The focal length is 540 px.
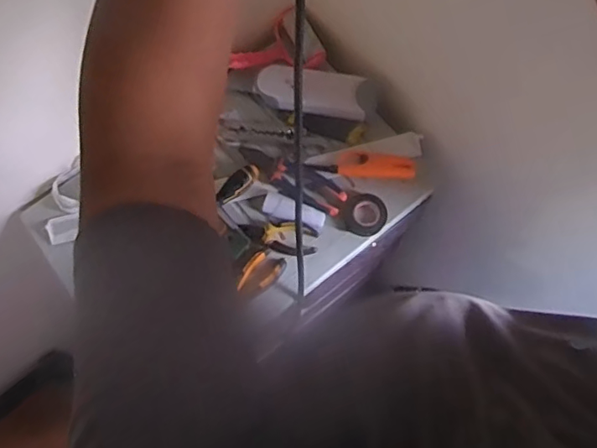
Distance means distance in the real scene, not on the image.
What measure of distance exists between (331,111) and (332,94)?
0.090ft

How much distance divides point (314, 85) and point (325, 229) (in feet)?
0.783

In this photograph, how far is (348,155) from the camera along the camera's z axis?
92.8cm

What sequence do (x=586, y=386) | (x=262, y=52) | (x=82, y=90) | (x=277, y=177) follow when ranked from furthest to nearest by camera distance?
(x=262, y=52) → (x=277, y=177) → (x=82, y=90) → (x=586, y=386)

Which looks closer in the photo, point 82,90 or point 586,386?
point 586,386

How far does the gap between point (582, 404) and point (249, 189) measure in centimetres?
66.5

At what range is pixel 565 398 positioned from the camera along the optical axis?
0.933 feet

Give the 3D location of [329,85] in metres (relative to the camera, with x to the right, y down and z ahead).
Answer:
(0.050, -0.230, 0.903)

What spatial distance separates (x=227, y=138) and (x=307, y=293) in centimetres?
30.7

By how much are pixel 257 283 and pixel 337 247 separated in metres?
0.145

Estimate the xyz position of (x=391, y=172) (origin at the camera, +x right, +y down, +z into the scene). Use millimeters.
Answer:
(154, -86, 918)

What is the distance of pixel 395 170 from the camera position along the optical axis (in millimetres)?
917

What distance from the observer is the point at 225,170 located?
92.9 cm

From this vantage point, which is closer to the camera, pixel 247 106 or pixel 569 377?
pixel 569 377

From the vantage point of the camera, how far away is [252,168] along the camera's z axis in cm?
89.1

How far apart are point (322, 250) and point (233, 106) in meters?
0.306

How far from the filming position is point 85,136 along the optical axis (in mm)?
332

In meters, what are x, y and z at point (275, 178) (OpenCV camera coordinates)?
(-0.038, -0.074, 0.882)

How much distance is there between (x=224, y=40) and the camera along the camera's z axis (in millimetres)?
347

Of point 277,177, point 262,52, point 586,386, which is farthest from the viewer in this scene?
point 262,52

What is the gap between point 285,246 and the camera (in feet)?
2.838

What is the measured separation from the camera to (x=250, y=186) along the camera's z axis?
0.885 m

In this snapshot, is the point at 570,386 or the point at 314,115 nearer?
the point at 570,386
